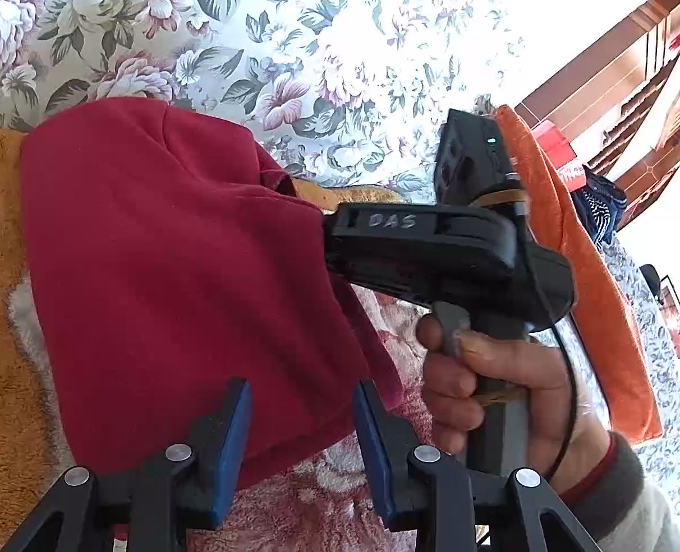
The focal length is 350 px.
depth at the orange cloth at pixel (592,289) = 42.8 cm.
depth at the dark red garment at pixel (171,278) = 13.6 cm.
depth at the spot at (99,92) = 21.3 cm.
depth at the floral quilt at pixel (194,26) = 23.2 cm.
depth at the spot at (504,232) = 12.8 cm.
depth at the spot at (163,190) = 16.0 cm.
